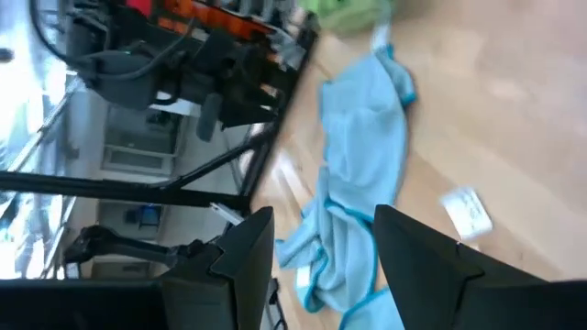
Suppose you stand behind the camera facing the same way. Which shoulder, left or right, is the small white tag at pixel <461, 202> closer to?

Right.

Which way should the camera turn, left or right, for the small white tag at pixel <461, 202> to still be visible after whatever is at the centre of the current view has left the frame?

Right.

